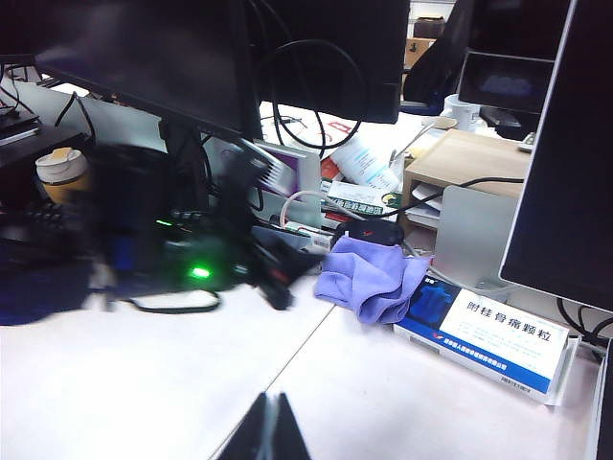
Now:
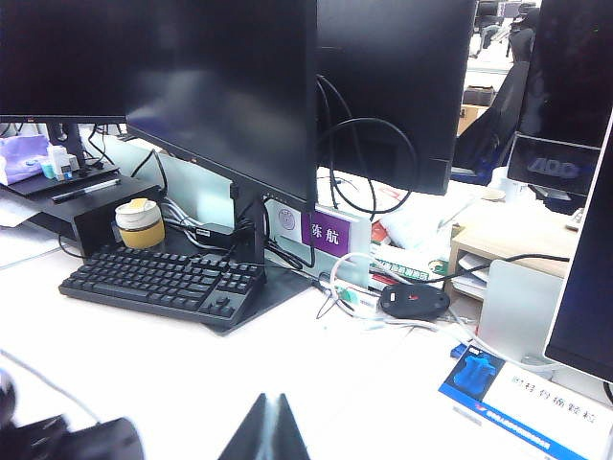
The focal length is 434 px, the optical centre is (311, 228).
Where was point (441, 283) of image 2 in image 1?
[395, 216]
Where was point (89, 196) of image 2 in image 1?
[4, 149]
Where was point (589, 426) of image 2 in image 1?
[544, 345]
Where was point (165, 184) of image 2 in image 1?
[92, 131]
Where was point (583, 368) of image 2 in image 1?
[538, 285]
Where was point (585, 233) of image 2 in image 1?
[540, 147]
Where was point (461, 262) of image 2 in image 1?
[414, 192]
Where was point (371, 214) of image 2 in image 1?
[320, 149]
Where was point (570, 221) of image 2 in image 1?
[522, 144]
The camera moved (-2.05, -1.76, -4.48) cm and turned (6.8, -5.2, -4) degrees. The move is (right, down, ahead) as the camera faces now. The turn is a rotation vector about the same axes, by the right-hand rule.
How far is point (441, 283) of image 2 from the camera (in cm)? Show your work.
In image 1: (395, 216)
Lens distortion: small
Without the rotation = (395, 216) rotated by (-6.8, 5.2, 4) degrees = (436, 275)
Disparity in y = 275 − 283 = -8 px, too small to triangulate
Depth ≈ 74.3 cm
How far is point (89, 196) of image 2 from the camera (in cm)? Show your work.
In image 1: (4, 149)
Lens distortion: small
Without the rotation = (4, 149) rotated by (-6.8, 5.2, 4) degrees = (68, 186)
Disparity in x = 68 − 89 = -21 px
Pixels from centre = 68 − 311 = -243 px
Depth = (focal length × move right − pixels from centre × move ahead) / disparity = (434 × (-2.05) − (-243) × (-4.48)) / (-21) = (-889.7 − 1088.64) / (-21) = -1978.34 / (-21) = 94.2 cm
